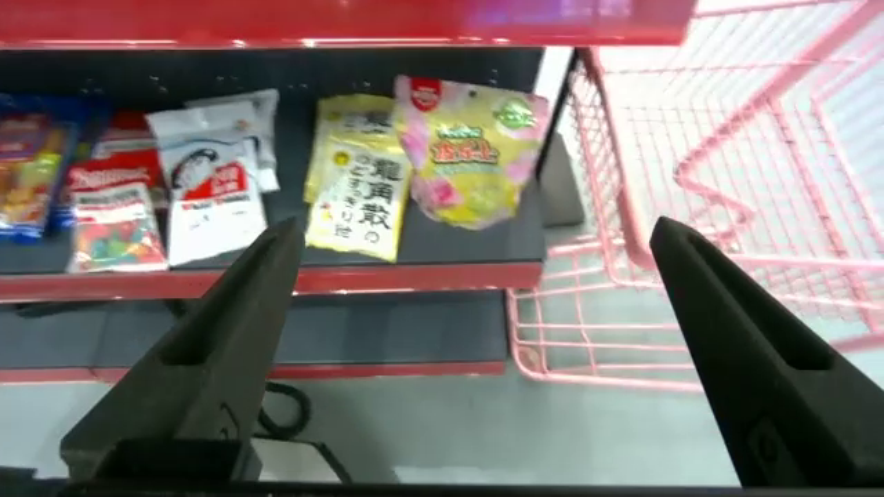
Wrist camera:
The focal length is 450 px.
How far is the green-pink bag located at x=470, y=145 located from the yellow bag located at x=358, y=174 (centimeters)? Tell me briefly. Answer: I get 19.5cm.
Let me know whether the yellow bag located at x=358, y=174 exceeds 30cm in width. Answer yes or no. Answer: No.
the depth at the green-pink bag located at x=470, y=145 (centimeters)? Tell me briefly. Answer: It's 53.4cm away.
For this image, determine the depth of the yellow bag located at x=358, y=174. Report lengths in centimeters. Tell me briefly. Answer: I'd say 65.4cm.
